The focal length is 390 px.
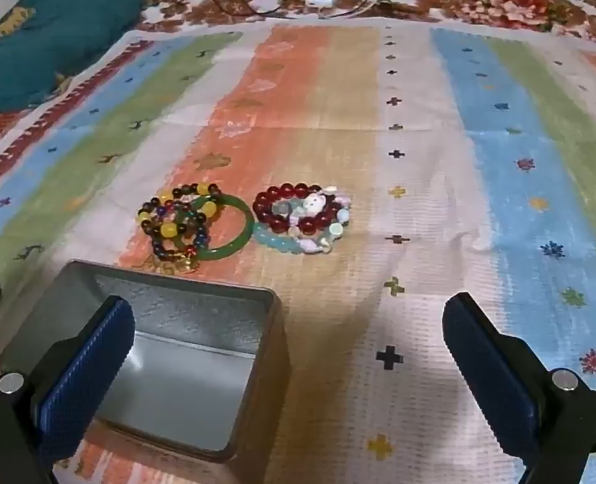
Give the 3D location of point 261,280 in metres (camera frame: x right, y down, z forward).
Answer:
(-0.027, 0.029, 0.291)

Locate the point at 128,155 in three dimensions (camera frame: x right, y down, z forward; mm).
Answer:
(-205, -100, 429)

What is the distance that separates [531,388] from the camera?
6.6 centimetres

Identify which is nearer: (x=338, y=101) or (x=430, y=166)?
(x=430, y=166)

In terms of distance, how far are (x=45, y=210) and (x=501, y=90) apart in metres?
0.611

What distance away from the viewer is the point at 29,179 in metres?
0.420

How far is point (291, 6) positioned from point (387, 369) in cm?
88.1

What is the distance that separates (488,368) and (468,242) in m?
0.228

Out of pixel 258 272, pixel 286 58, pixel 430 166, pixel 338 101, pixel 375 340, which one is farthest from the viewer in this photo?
pixel 286 58

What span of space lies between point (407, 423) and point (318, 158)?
0.899ft

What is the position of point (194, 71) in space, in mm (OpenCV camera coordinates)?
(-179, -289, 603)

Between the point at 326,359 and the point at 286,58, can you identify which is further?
the point at 286,58

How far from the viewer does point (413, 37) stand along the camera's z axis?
0.633 metres

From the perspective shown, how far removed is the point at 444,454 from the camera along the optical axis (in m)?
0.180

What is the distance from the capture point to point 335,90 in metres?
0.501

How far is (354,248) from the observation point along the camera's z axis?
0.996 feet

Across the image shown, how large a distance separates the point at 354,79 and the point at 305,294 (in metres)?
0.373

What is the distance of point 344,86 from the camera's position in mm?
510

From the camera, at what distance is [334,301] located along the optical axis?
0.268 metres

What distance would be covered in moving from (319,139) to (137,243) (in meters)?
0.222

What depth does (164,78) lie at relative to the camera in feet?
1.955

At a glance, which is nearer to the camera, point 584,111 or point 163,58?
point 584,111

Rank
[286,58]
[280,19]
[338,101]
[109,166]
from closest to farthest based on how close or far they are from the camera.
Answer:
[109,166], [338,101], [286,58], [280,19]
